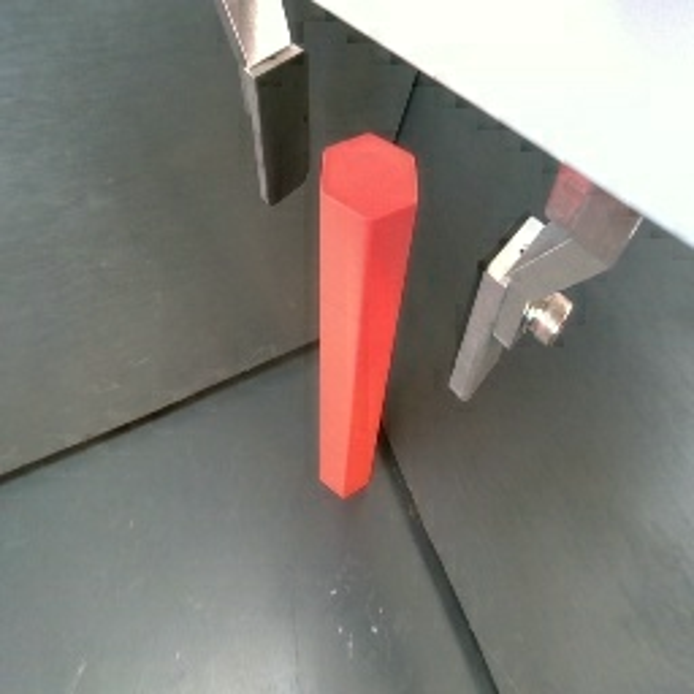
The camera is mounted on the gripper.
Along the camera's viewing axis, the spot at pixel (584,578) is 17.7 cm out.
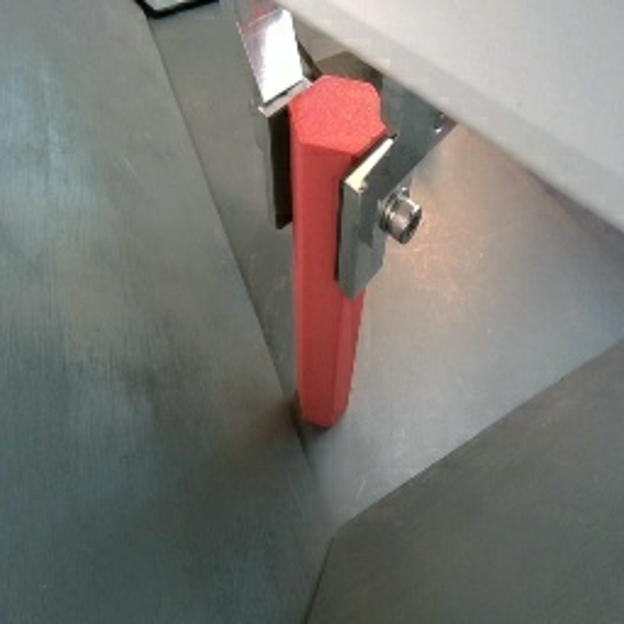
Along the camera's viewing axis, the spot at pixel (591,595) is 12.1 cm out.
